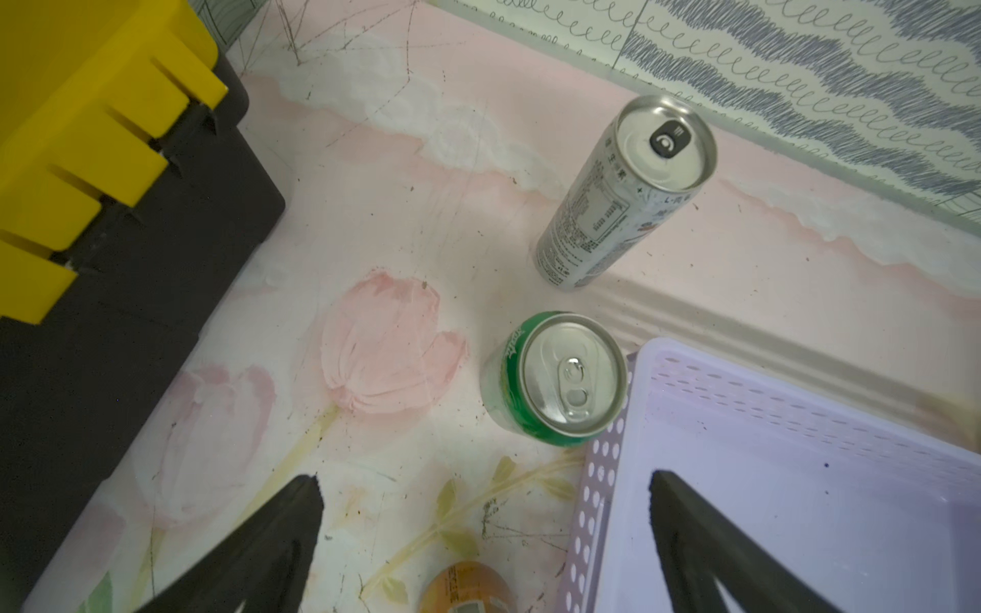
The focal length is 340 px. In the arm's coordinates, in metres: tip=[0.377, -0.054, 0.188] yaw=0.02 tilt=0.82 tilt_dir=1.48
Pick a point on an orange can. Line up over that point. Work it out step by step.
Orange can: at (468, 588)
Spot straight below the gripper: (456, 455)
Offset right in the image ≈ 0.007 m
Offset up in the image ≈ -0.063 m
Image right, in the arm's axes = (cos(yaw), sin(yaw)) = (cos(0.02), sin(0.02)) = (1.000, 0.020)
Image up, in the arm's axes = (-sin(yaw), cos(yaw)) = (-0.020, 1.000)
Move = offset right * image right + offset up * image up = 0.007 * (1.000, 0.020) + (-0.063) * (-0.020, 1.000) = (0.008, -0.063) m
New position = tip + move = (0.377, -0.054) + (0.008, -0.063) = (0.385, -0.117) m
Length of the move = sqrt(0.008^2 + (-0.063)^2) = 0.064 m
Already lined up (within 0.02 m)? 0.064 >= 0.02, so no
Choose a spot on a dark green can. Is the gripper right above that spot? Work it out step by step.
Dark green can: at (553, 375)
Spot straight below the gripper: (456, 455)
Offset right in the image ≈ 0.040 m
Offset up in the image ≈ 0.039 m
Image right, in the arm's axes = (cos(yaw), sin(yaw)) = (cos(0.02), sin(0.02)) = (1.000, 0.020)
Image up, in the arm's axes = (-sin(yaw), cos(yaw)) = (-0.020, 1.000)
Move = offset right * image right + offset up * image up = 0.040 * (1.000, 0.020) + 0.039 * (-0.020, 1.000) = (0.039, 0.040) m
New position = tip + move = (0.377, -0.054) + (0.039, 0.040) = (0.416, -0.014) m
Length of the move = sqrt(0.039^2 + 0.040^2) = 0.056 m
Lined up (within 0.02 m)? 0.056 >= 0.02, so no
